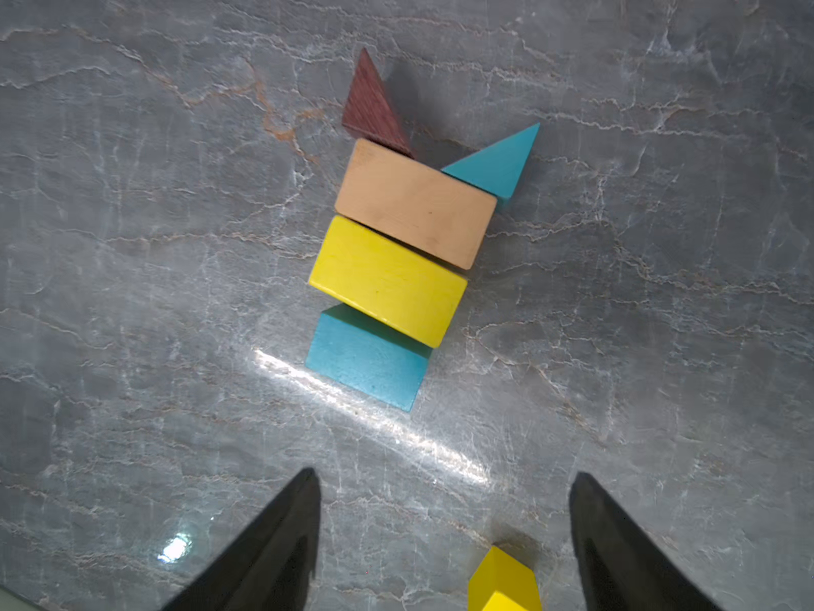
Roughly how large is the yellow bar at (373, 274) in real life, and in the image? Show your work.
Physical size ≈ 6.0 cm
Opposite edges: (321, 247), (453, 315)
Size in pixels = √((453 − 321)² + (315 − 247)²) = 148 px
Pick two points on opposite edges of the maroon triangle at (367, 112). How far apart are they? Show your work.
Physical size ≈ 2.1 cm
Opposite edges: (342, 124), (389, 102)
Size in pixels = √((389 − 342)² + (124 − 102)²) = 52 px
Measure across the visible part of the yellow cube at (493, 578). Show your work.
Physical size ≈ 3.1 cm
Opposite edges: (471, 578), (534, 578)
Size in pixels = 534 − 471 = 63 px
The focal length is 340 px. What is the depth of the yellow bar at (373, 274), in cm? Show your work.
Depth = focal length × physical size / size in pixels = 340 × 6.0 / 148 = 13.8 cm
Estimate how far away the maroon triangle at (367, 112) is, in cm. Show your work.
Depth = focal length × physical size / size in pixels = 340 × 2.1 / 52 = 13.7 cm
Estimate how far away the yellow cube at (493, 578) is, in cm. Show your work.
Depth = focal length × physical size / size in pixels = 340 × 3.1 / 63 = 16.7 cm
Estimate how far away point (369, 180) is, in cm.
13.8
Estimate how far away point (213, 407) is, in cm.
18.3
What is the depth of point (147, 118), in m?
0.17
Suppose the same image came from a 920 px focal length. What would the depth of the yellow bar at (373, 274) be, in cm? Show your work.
Depth = focal length × physical size / size in pixels = 920 × 6.0 / 148 = 37.3 cm
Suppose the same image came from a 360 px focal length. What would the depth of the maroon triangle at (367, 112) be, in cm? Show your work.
Depth = focal length × physical size / size in pixels = 360 × 2.1 / 52 = 14.5 cm
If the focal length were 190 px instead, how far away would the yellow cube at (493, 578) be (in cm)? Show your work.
Depth = focal length × physical size / size in pixels = 190 × 3.1 / 63 = 9.3 cm
